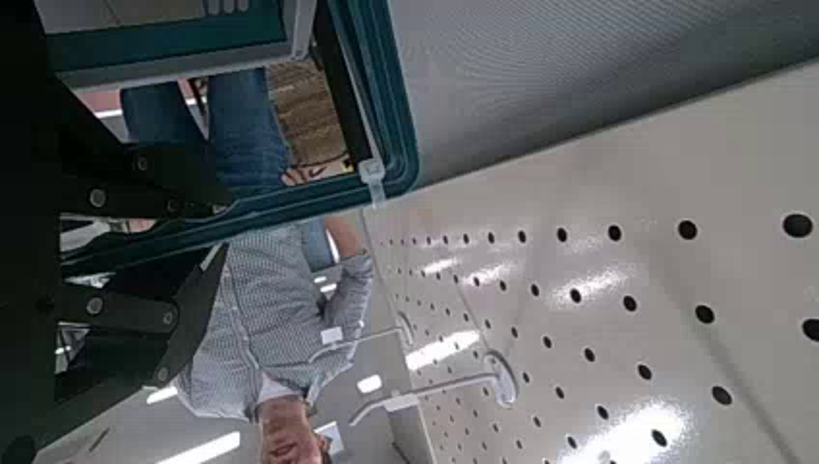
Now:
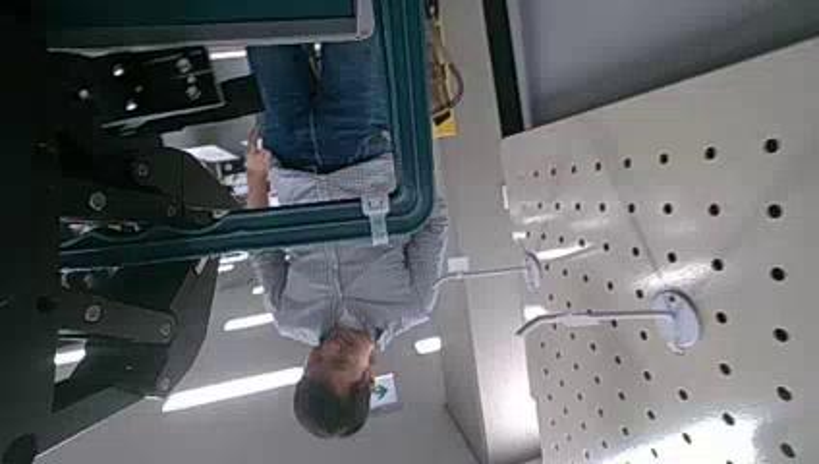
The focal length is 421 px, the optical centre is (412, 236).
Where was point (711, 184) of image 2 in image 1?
[496, 263]
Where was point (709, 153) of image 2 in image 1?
[491, 237]
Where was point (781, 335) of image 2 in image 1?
[560, 393]
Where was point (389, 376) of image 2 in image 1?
[332, 424]
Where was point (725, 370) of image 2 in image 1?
[537, 422]
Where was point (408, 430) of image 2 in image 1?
out of view
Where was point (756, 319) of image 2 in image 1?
[545, 381]
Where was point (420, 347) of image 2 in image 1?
[363, 385]
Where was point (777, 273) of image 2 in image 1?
[546, 341]
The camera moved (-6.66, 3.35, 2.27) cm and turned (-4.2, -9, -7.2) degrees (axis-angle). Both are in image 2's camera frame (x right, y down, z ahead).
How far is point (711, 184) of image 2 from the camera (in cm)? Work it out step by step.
In image 1: (496, 263)
Lens distortion: small
Corrected for the turn = (496, 263) rotated by (4.2, 9, 7.2) degrees = (565, 248)
Parallax in x = 565 - 711 = -146 px
Pixels from centre = 565 - 412 = 153 px
Depth = (focal length * move right - pixels from centre * move ahead) / parallax = (421 * (-6.66) - 153 * 2.27) / (-146) = (-2803.86 - 347.31) / (-146) = -3151.17 / (-146) = 21.6 cm
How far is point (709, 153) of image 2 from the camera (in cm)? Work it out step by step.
In image 1: (491, 237)
Lens distortion: small
Corrected for the turn = (491, 237) rotated by (4.2, 9, 7.2) degrees = (563, 220)
Parallax in x = 563 - 709 = -146 px
Pixels from centre = 563 - 412 = 151 px
Depth = (focal length * move right - pixels from centre * move ahead) / parallax = (421 * (-6.66) - 151 * 2.27) / (-146) = (-2803.86 - 342.77) / (-146) = -3146.63 / (-146) = 21.6 cm
